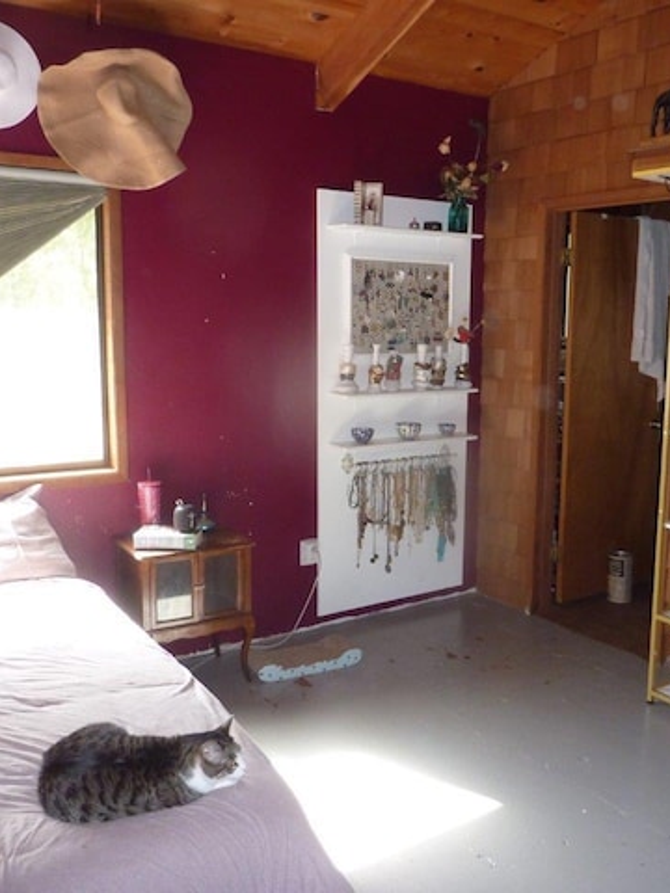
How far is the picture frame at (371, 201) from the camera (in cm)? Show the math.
Edges: (373, 181), (370, 225)
Actual size ≈ 19.7 cm
Size in the image = √((373 - 370)² + (225 - 181)²) = 44 px
Focal length ≈ 870 px
Depth = focal length · actual size / size in the image = 870 · 19.7 / 44 = 389.5 cm
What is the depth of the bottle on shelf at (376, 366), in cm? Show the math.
Edges: (377, 343), (375, 390)
Actual size ≈ 21.7 cm
Size in the image = √((377 - 375)² + (390 - 343)²) = 47 px
Depth = focal length · actual size / size in the image = 870 · 21.7 / 47 = 401.7 cm
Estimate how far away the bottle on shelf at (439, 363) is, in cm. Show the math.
Edges: (438, 341), (438, 386)
Actual size ≈ 22.3 cm
Size in the image = 386 - 341 = 45 px
Depth = focal length · actual size / size in the image = 870 · 22.3 / 45 = 431.1 cm
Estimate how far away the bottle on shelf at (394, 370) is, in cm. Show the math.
Edges: (395, 350), (392, 390)
Actual size ≈ 18.9 cm
Size in the image = √((395 - 392)² + (390 - 350)²) = 40 px
Depth = focal length · actual size / size in the image = 870 · 18.9 / 40 = 411.1 cm
